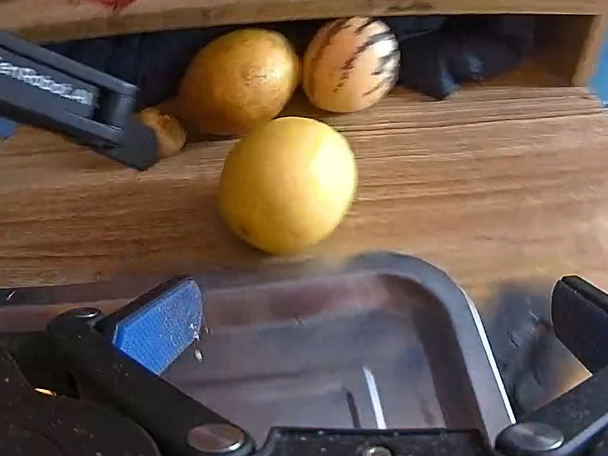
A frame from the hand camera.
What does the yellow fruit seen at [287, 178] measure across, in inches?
2.2 inches
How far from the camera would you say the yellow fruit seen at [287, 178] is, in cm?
21.5 centimetres
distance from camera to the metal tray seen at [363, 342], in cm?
21.2 centimetres
